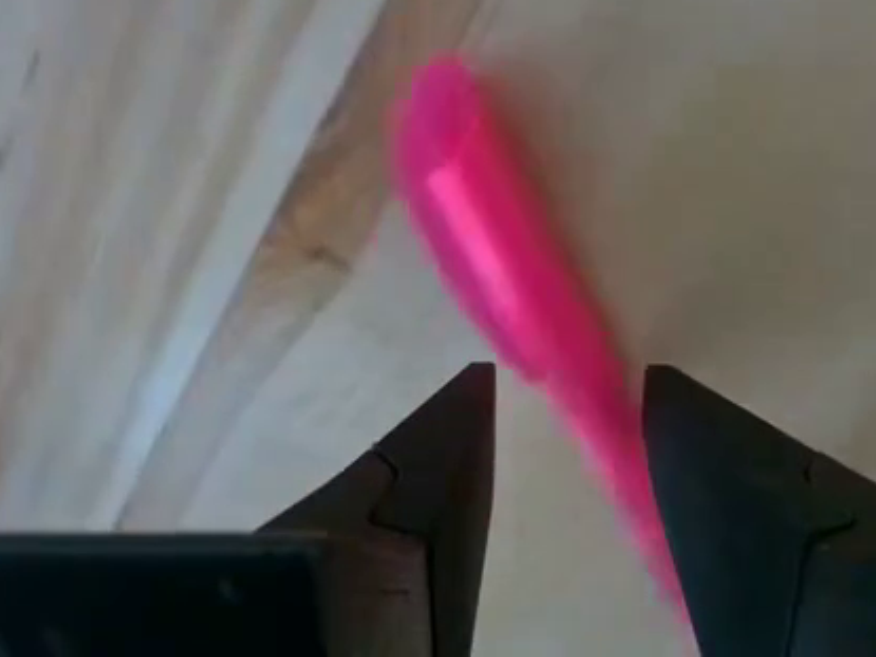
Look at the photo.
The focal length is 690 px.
Query: Which thirds line would the shaft have to cross the centre of the frame to reach: left or right? Answer in JSON.
Result: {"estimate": "left"}
Query: If the camera panned right, would the shaft's distance from the centre of the view grow? Answer in JSON.
Result: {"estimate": "no"}
